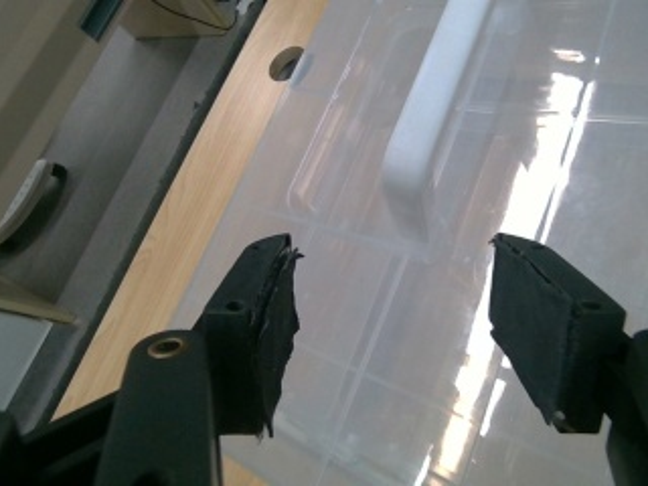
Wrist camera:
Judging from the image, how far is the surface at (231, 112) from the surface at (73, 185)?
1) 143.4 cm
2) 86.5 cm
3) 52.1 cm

1) 143.4 cm

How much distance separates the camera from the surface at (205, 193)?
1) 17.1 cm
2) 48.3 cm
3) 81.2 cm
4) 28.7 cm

2) 48.3 cm

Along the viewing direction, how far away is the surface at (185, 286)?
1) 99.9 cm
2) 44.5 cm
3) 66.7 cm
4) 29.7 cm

2) 44.5 cm

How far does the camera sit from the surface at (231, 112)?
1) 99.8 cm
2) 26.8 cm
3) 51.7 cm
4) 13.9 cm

3) 51.7 cm

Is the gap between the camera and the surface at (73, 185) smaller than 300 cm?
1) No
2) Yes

2) Yes

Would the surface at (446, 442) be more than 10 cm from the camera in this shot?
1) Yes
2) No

1) Yes

